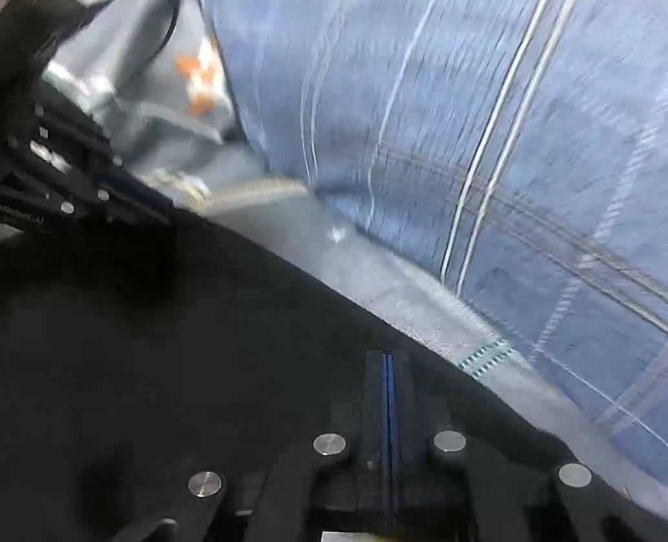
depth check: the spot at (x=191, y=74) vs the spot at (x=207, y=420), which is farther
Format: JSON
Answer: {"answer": "spot at (x=191, y=74)"}
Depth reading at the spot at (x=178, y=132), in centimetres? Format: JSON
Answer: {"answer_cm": 35.1}
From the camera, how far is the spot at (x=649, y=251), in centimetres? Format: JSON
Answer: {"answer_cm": 15.6}
